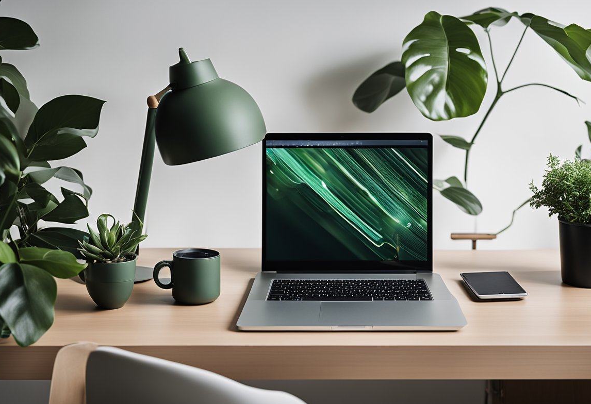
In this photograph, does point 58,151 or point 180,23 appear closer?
point 58,151

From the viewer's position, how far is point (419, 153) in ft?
4.05

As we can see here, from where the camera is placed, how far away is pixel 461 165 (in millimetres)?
1597

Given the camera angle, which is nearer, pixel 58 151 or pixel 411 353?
pixel 411 353

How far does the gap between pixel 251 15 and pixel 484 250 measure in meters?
0.90

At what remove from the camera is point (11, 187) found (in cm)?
95

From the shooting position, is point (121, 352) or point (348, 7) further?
point (348, 7)

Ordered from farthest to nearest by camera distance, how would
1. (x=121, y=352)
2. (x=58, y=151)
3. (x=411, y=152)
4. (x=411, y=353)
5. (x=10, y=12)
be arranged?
(x=10, y=12), (x=411, y=152), (x=58, y=151), (x=411, y=353), (x=121, y=352)

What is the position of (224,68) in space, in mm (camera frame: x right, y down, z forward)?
(-197, -371, 1549)

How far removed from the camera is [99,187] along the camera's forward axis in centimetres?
160

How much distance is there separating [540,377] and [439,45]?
71 centimetres

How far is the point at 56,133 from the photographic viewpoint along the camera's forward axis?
3.36ft

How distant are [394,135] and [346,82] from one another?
0.37 meters

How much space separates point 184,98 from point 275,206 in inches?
13.7

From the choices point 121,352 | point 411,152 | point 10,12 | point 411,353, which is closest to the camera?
point 121,352

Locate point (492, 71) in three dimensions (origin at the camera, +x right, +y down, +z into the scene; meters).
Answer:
(0.54, -0.36, 1.55)

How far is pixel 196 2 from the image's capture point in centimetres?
152

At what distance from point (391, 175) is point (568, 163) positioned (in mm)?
368

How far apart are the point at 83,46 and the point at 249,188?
603 mm

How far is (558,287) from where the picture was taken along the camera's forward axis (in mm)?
1151

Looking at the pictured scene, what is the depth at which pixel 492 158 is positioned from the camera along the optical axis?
160 cm

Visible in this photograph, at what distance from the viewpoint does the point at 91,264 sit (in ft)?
3.31

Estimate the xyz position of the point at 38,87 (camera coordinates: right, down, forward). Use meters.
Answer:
(-0.72, -0.32, 1.55)
